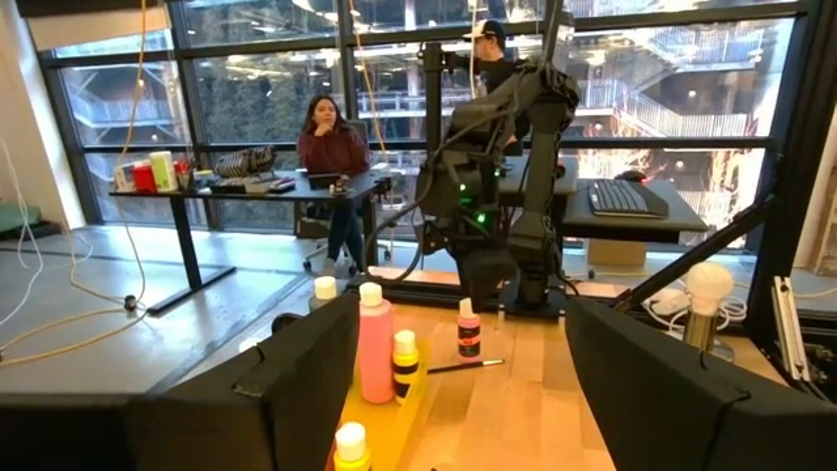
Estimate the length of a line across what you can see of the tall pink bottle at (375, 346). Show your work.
Physical size ≈ 16.4 cm
Endpoints: (374, 283), (377, 403)
Size in the image = sqrt((377 - 374)^2 + (403 - 283)^2) = 120 px
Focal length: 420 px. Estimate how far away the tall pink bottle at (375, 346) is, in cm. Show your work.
Distance = focal length * physical size / size in the image = 420 * 16.4 / 120 = 57.4 cm
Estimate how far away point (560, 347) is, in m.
0.688
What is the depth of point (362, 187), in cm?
226.0
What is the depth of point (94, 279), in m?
3.152
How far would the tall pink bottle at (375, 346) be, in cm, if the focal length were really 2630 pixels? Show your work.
Distance = focal length * physical size / size in the image = 2630 * 16.4 / 120 = 359.4 cm
